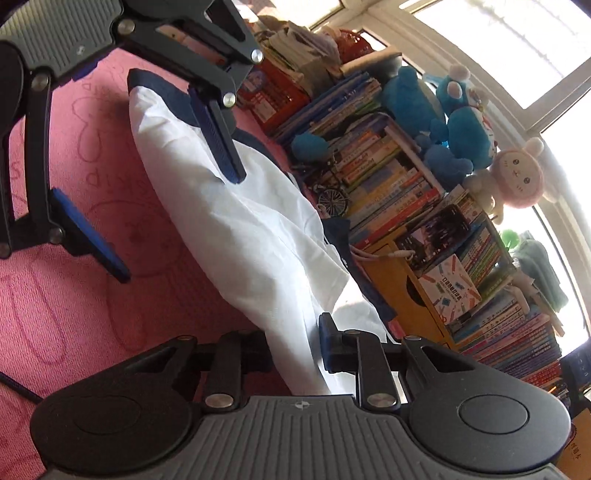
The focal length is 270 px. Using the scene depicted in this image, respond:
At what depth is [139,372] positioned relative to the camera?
0.066 metres

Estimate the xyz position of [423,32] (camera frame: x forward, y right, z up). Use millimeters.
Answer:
(609, 388, 715)

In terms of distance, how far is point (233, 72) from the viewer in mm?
107

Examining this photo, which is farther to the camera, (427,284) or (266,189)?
(427,284)

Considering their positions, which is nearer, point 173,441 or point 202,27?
point 173,441

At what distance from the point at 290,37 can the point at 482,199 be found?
2.069 ft

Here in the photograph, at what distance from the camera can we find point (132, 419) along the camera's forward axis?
0.141 ft

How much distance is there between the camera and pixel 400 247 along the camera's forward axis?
1.804ft

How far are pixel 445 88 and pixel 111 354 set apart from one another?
721 mm

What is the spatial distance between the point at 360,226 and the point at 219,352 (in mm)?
550

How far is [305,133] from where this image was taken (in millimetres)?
572

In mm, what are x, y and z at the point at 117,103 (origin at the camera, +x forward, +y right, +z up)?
(201, -186, 152)

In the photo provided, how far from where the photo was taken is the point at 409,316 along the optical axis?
517 mm

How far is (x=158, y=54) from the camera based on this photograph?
7.4 cm

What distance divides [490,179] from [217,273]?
26.19 inches

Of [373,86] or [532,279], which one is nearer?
[532,279]

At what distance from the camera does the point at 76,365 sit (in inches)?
3.32
